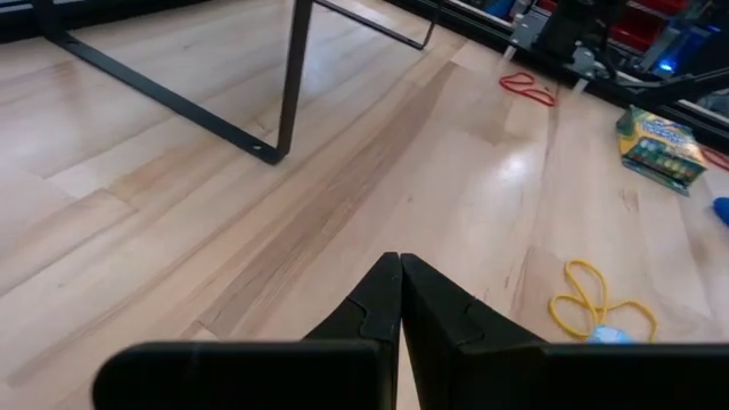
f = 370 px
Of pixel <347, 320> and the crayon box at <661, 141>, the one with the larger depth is the crayon box at <661, 141>.
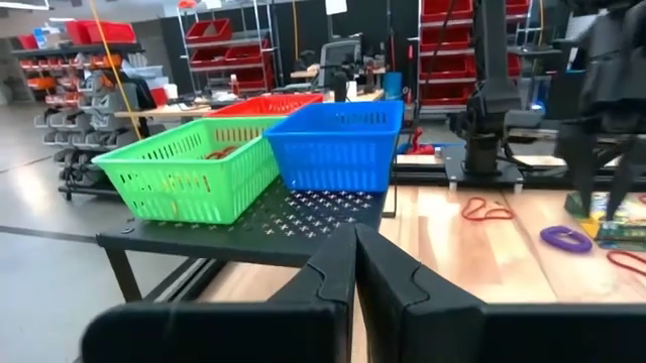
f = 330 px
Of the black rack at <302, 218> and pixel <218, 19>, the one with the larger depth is pixel <218, 19>.
